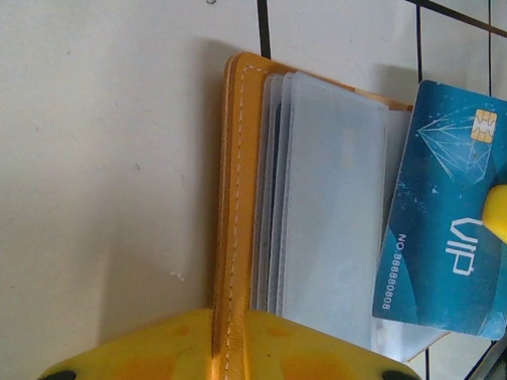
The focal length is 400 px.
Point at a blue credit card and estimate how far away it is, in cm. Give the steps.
Pixel: (447, 274)
Edge pixels: (434, 326), (488, 96)
Apparent span = √((488 - 434)² + (326 - 96)²) = 236 px
Actual span ≈ 8.2 cm
Distance from the camera = focal length × actual span / apparent span = 400 × 8.2 / 236 = 13.9 cm
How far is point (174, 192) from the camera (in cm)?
9.1
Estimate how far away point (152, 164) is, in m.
0.087
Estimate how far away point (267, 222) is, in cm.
9.5
